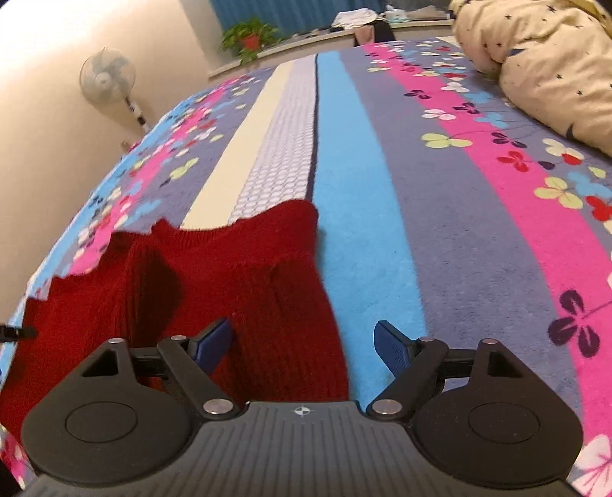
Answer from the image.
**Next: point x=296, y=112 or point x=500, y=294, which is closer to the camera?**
point x=500, y=294

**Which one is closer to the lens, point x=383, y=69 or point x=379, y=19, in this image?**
point x=383, y=69

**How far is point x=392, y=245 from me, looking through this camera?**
10.5 inches

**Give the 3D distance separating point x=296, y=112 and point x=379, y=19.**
60.1 inches

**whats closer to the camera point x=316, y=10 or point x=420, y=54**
point x=420, y=54

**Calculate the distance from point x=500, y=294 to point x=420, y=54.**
41.0 inches

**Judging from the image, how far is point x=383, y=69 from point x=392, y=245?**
30.6 inches

